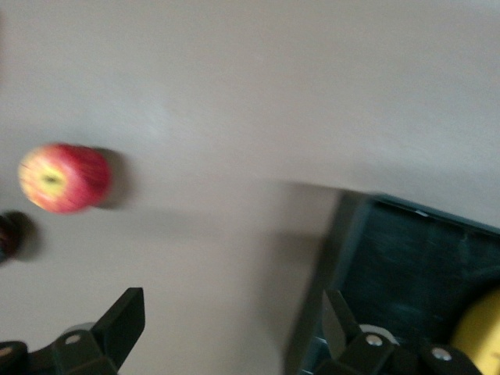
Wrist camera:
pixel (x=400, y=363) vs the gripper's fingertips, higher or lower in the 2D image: Lower
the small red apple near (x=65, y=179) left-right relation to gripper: Left
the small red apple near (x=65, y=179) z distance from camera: 0.275 metres
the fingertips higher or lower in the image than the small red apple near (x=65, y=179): Lower
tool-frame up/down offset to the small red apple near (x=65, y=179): Up: 0.063 metres
